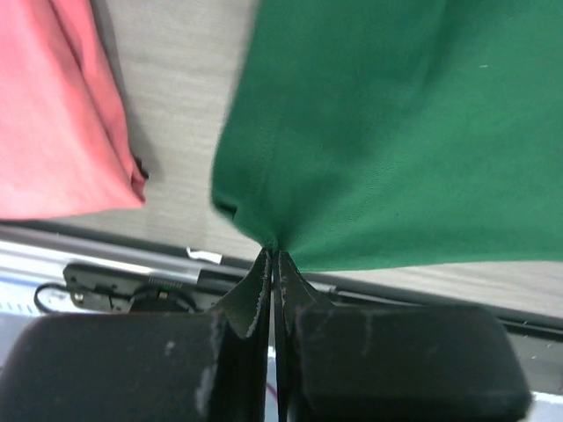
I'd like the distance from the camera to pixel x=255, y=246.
304 mm

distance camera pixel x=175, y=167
255 mm

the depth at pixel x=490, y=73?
193 mm

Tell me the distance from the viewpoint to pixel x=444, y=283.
319 mm

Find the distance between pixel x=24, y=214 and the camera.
242 mm

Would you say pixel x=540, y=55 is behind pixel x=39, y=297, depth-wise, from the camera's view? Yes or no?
no

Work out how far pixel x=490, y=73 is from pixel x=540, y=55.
25 mm

